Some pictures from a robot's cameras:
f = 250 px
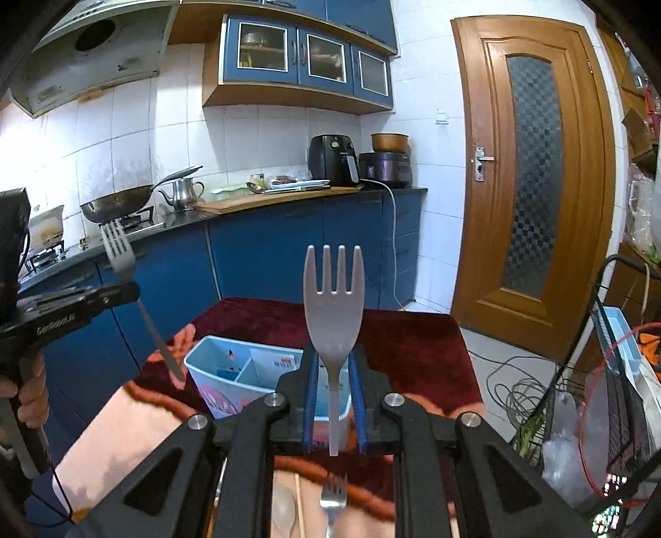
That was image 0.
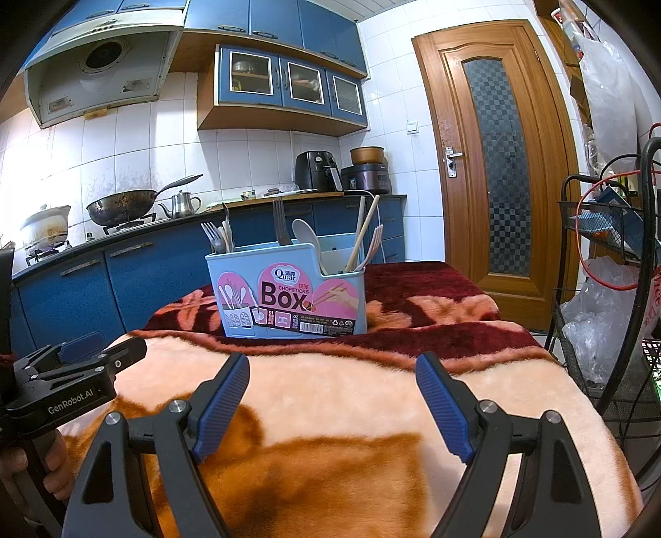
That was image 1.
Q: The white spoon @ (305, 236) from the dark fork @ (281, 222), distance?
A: Just about 46mm.
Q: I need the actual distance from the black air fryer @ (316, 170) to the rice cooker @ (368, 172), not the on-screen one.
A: 343mm
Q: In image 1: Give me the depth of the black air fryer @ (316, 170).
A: It's about 1279mm away.
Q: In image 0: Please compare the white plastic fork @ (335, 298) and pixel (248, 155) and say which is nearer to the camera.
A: The white plastic fork @ (335, 298).
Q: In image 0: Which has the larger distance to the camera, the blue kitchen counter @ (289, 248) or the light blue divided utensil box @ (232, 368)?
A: That would be the blue kitchen counter.
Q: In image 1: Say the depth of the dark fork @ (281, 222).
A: Depth: 260mm.
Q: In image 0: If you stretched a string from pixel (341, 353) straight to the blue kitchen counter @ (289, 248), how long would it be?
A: Estimated: 858mm.
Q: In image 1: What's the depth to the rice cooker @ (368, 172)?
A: 1422mm, roughly.
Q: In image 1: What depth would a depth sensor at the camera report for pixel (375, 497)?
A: Maybe 97mm.
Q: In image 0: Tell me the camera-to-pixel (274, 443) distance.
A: About 63mm.
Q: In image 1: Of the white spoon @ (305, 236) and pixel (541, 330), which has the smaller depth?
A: The white spoon @ (305, 236) is in front.
